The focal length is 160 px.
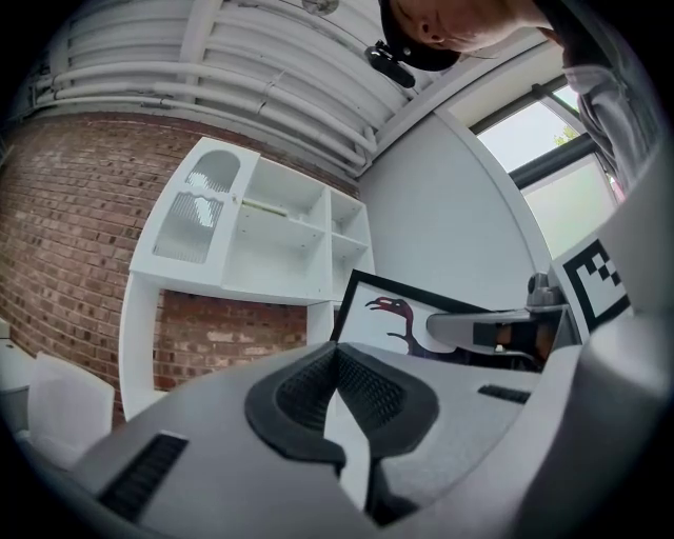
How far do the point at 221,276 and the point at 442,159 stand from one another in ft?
4.890

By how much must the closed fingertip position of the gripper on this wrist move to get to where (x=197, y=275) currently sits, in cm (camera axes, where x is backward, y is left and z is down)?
(-26.7, 41.5, -3.0)

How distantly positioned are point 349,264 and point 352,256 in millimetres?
58

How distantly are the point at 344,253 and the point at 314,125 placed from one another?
3.658 ft

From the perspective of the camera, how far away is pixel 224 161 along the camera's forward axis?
1.702 feet

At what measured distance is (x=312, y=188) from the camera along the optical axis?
0.867 meters

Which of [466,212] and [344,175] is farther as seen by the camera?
[344,175]

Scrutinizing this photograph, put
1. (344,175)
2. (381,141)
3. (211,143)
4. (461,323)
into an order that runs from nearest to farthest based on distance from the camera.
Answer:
(461,323), (211,143), (381,141), (344,175)

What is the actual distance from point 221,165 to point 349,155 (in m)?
1.112

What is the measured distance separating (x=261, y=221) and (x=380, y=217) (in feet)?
3.420

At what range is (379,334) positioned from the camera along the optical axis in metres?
0.198

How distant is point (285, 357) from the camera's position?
84mm

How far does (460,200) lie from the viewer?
31.79 inches

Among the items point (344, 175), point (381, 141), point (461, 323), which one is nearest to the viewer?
point (461, 323)

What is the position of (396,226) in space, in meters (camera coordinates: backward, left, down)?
(-1.200, -0.473, -0.322)

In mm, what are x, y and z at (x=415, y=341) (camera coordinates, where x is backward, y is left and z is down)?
(-166, -92, 87)

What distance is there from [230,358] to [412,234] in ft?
4.326

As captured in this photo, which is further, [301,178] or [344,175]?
[344,175]

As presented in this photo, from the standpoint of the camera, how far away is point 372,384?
7.3cm

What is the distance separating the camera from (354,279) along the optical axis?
0.242m

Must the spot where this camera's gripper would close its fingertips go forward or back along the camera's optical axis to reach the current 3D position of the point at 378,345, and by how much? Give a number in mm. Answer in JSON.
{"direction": "forward", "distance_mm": 87}

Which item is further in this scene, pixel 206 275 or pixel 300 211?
pixel 300 211

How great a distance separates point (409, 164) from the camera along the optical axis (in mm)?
1171

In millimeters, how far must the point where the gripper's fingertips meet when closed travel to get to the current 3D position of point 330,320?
536

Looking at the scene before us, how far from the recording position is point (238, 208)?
506 mm

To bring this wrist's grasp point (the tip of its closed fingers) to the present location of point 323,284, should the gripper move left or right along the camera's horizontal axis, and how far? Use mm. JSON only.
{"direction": "left", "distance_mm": 64}

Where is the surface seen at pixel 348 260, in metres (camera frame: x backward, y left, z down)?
(-1.035, -0.072, -0.044)
